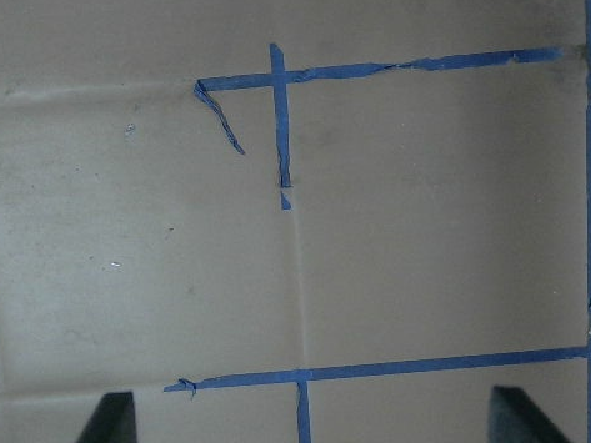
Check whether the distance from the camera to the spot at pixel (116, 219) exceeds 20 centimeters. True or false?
True

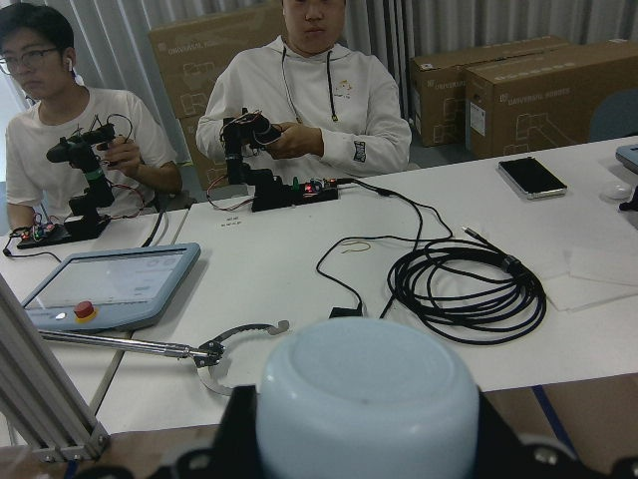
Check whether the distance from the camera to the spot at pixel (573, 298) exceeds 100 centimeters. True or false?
False

